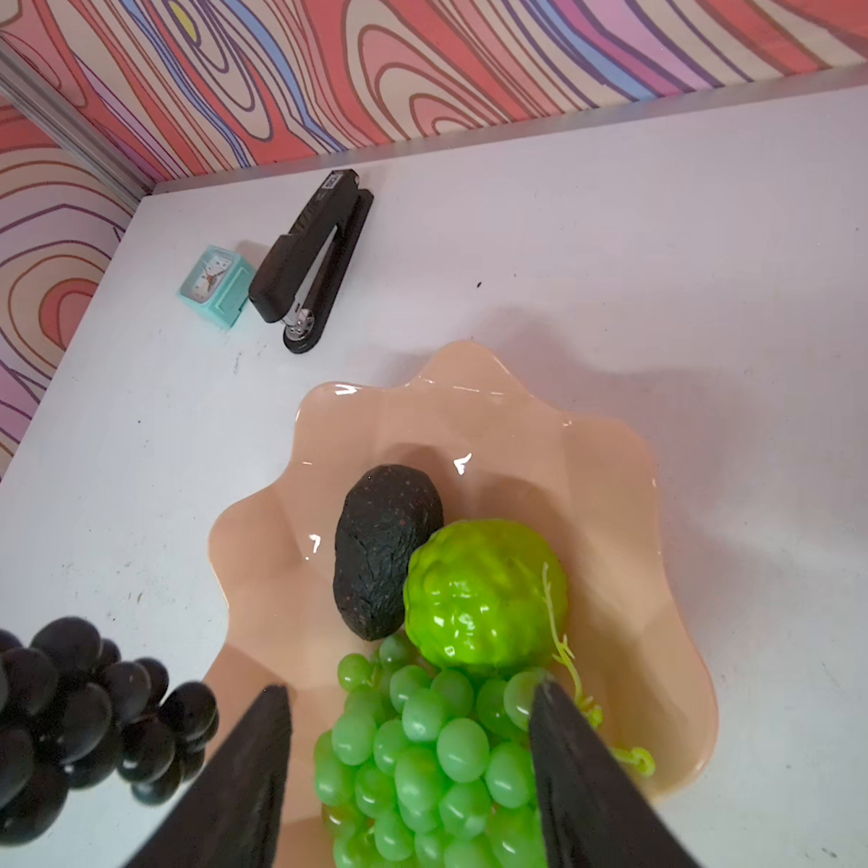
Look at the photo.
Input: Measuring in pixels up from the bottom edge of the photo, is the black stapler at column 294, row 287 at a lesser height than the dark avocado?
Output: no
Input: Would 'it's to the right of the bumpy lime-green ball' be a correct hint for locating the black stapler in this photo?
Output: no
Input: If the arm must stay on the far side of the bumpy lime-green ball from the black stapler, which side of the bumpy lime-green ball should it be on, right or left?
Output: right
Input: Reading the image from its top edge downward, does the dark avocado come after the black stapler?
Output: yes
